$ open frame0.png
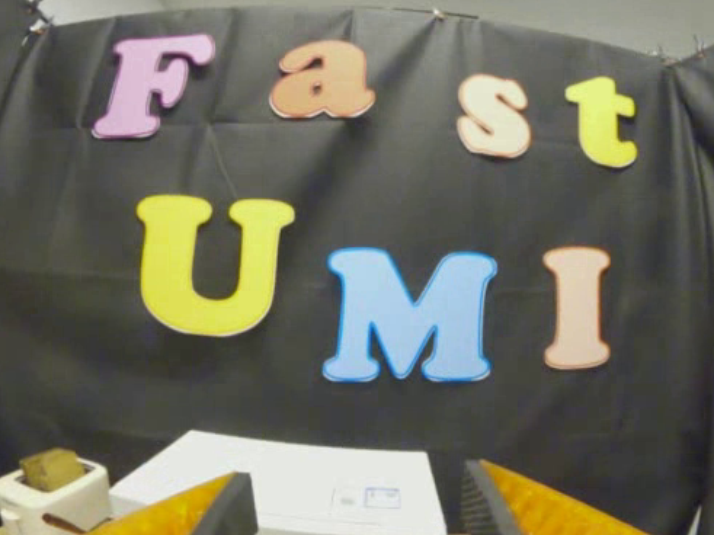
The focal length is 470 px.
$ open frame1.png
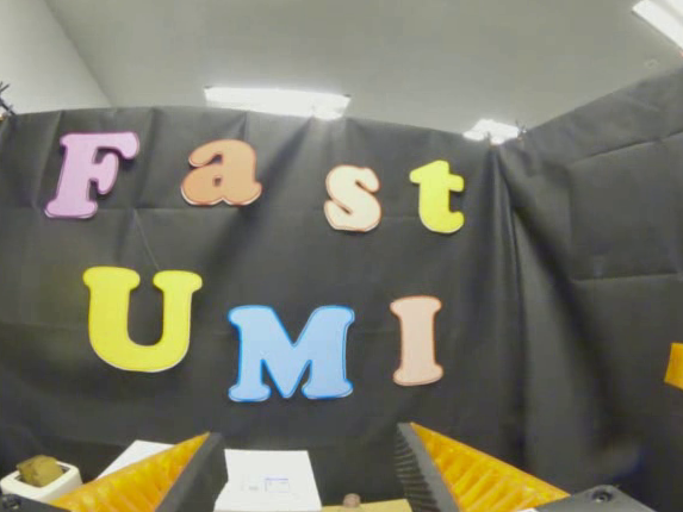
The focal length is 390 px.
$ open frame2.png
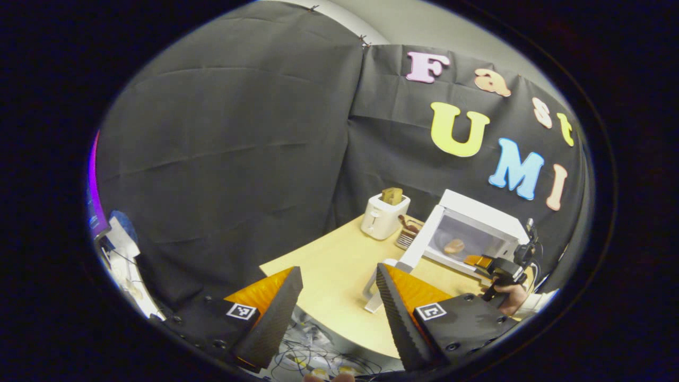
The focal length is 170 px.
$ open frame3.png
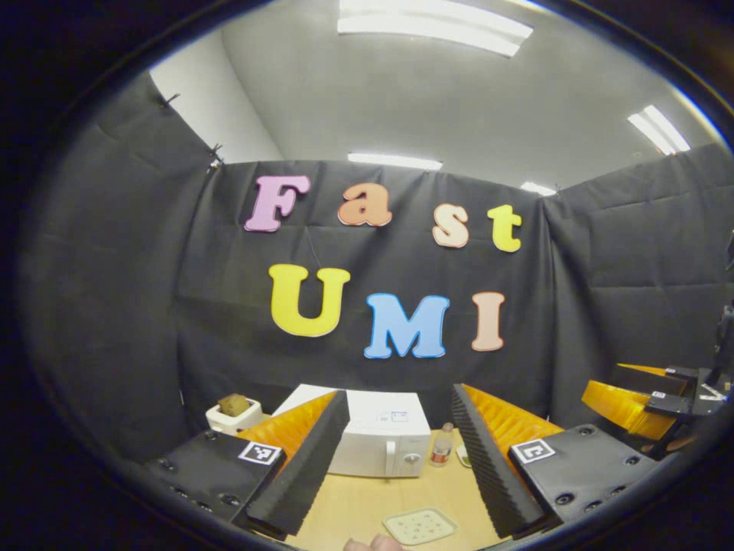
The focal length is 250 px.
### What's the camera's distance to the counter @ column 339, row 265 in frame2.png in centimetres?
52.6 centimetres or so.

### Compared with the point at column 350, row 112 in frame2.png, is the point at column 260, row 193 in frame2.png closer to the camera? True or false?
True.

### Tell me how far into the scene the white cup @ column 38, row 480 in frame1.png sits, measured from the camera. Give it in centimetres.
It's 50.3 centimetres away.

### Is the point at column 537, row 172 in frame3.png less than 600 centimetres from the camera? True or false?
True.

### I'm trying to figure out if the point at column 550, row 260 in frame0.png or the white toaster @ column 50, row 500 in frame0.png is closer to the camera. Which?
Going with the white toaster @ column 50, row 500 in frame0.png.

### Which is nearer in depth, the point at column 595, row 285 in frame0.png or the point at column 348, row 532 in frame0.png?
Closer: the point at column 348, row 532 in frame0.png

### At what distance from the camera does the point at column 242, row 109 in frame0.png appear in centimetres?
About 104.4 centimetres from the camera.

